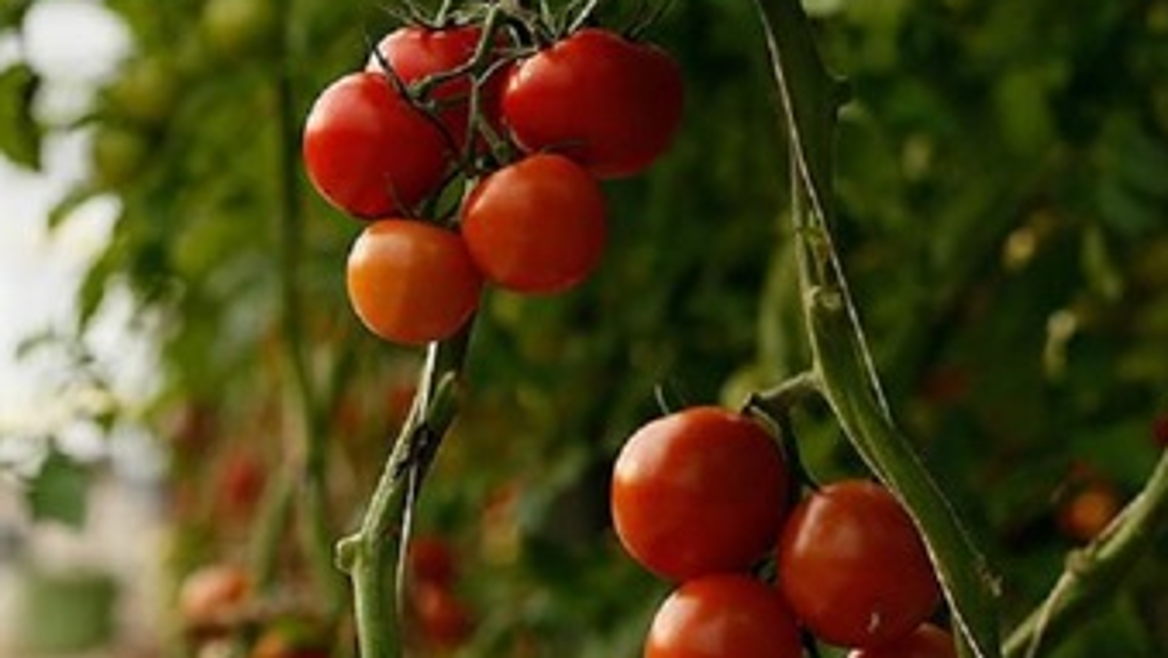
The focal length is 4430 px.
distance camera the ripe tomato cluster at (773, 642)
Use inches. approx. 41.1 in
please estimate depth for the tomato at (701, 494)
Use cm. approx. 103.9 cm
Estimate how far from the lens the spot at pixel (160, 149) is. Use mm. approx. 1984 mm
